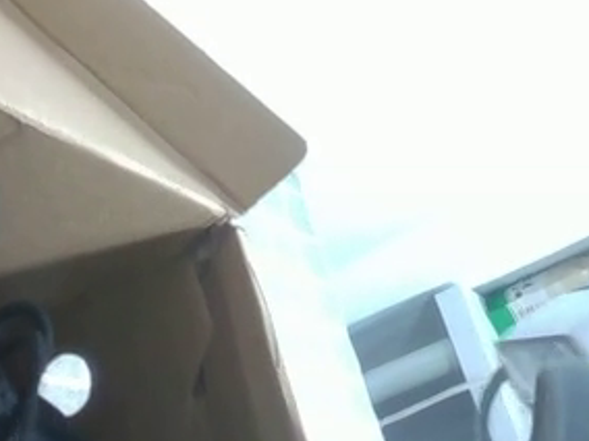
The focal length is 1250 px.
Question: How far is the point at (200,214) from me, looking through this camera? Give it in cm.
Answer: about 47.0 cm

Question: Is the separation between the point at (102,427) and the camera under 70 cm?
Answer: yes

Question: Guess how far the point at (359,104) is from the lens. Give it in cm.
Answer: about 94.5 cm

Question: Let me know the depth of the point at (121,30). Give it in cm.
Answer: about 54.1 cm

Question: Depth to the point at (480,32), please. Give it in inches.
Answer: about 35.2 in

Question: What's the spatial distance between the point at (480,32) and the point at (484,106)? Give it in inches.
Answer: about 5.0 in

